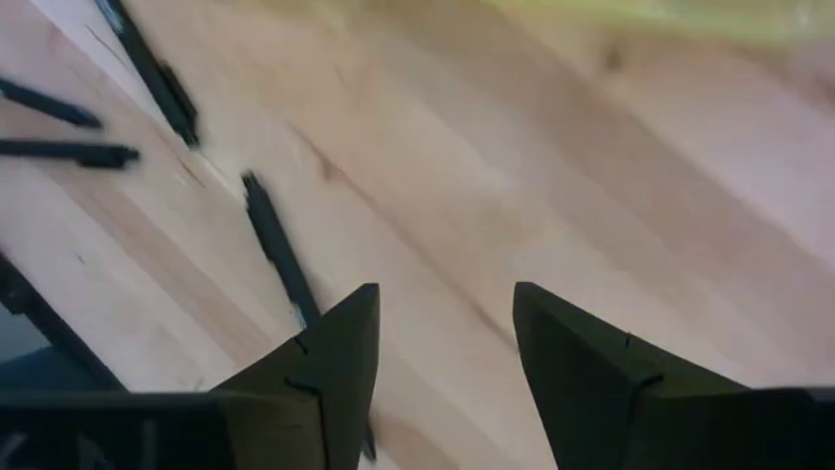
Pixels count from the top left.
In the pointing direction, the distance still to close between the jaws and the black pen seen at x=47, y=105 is 141mm.
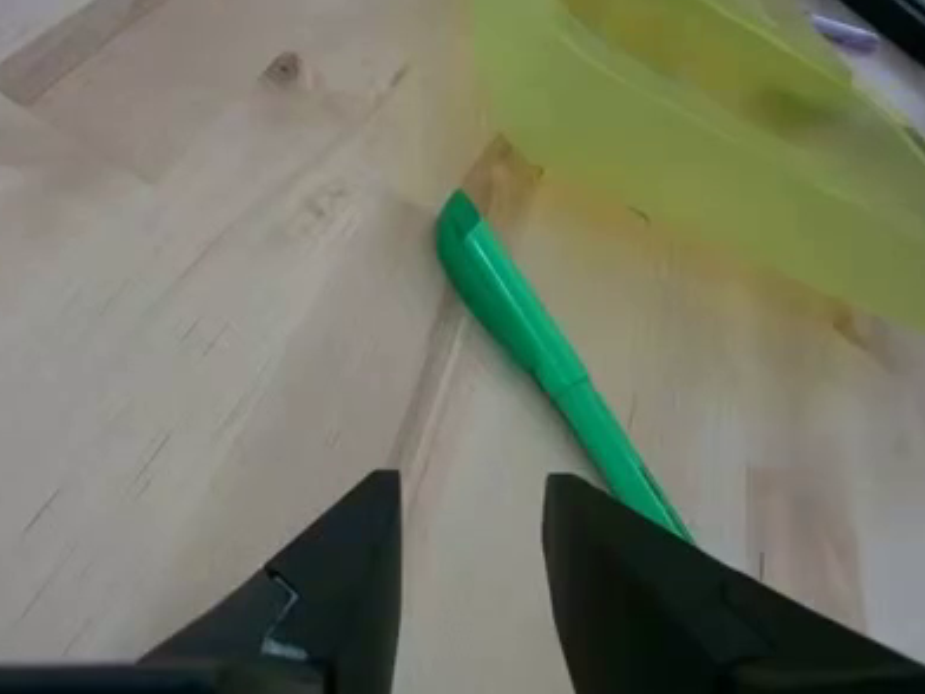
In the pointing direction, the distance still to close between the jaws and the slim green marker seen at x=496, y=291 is 98mm.
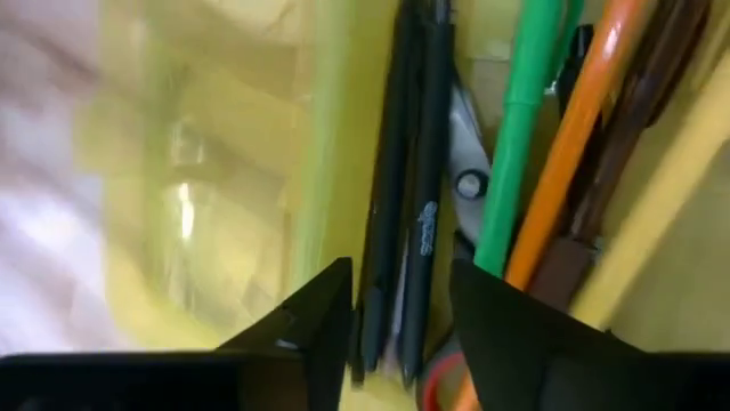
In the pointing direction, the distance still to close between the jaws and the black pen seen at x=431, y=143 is 30mm.
